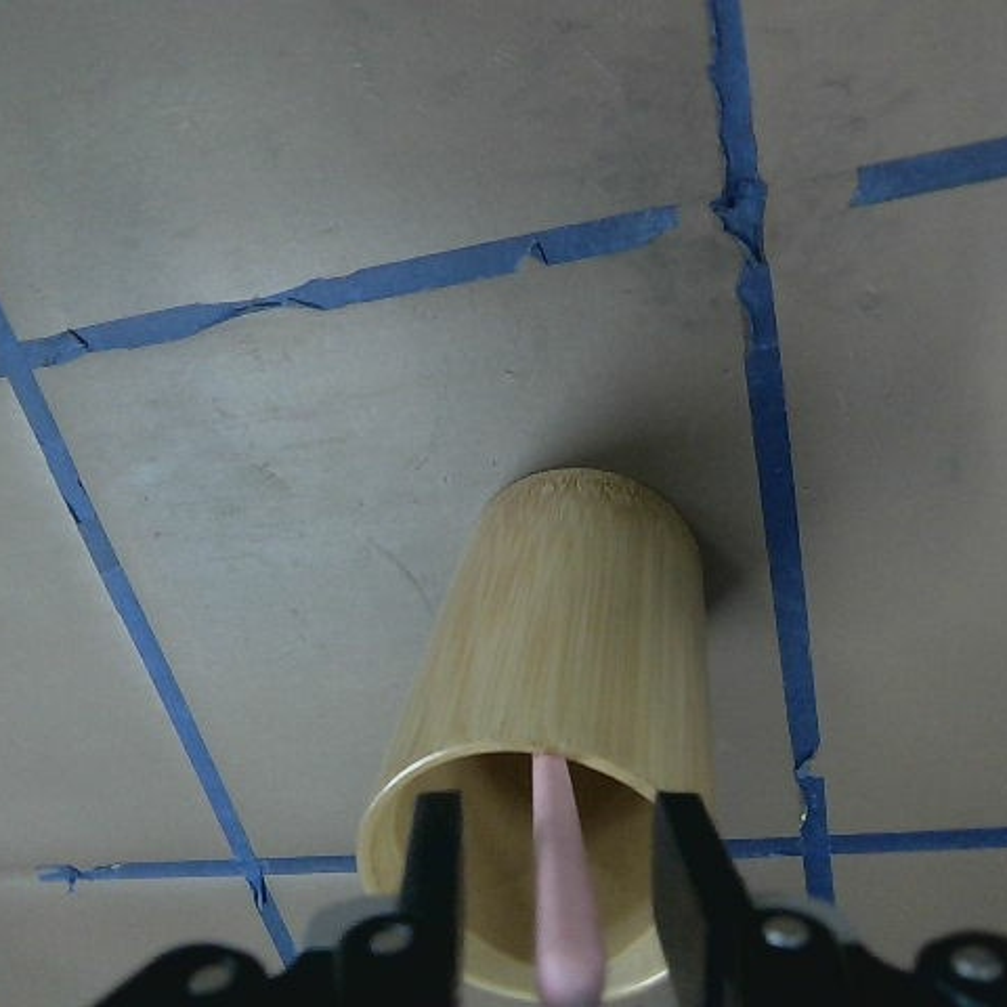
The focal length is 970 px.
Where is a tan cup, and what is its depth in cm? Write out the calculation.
Position in the image: (567, 651)
Opposite edges: (409, 696), (710, 772)
Span in pixels = √((710 − 409)² + (772 − 696)²) = 310 px
True span ≈ 7.2 cm
Distance = focal length × true span / span in pixels = 970 × 7.2 / 310 = 22.5 cm
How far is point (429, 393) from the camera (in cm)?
30.3
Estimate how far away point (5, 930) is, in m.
0.483
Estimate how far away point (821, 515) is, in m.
0.301
